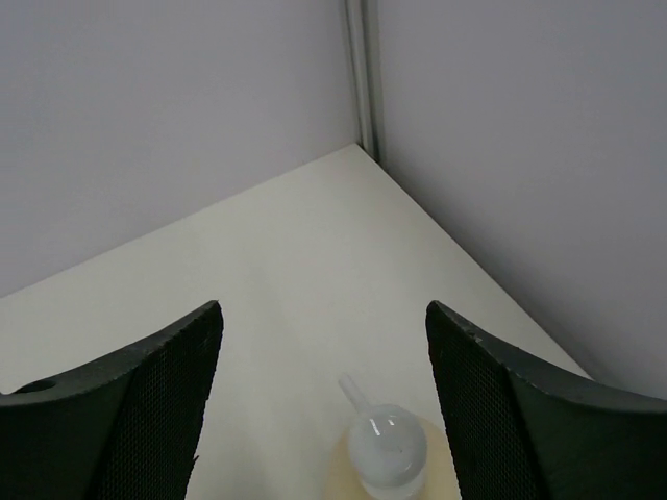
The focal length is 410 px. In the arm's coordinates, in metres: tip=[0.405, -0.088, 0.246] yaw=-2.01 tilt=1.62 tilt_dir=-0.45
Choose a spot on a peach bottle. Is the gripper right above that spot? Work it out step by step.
Peach bottle: pixel (385, 450)
Spot straight below the gripper: (379, 477)
Gap right in the picture ~ 0.017 m
Gap up in the picture ~ -0.038 m (as if seen from straight overhead; perspective puts the point's pixel above the landing spot)
Picture right, in the arm's axes = (cos(yaw), sin(yaw)) = (cos(-2.01), sin(-2.01)) = (-0.425, -0.905)
Picture up, in the arm's axes = (-sin(yaw), cos(yaw)) = (0.905, -0.425)
Move = gap right * picture right + gap up * picture up = 0.017 * (-0.425, -0.905) + (-0.038) * (0.905, -0.425) = (-0.042, 0.001) m
New position = tip + move = (0.405, -0.088) + (-0.042, 0.001) = (0.363, -0.087) m
Distance to move = sqrt((-0.042)**2 + 0.001**2) = 0.042 m
Lined up (within 0.02 m)? 0.042 >= 0.02, so no
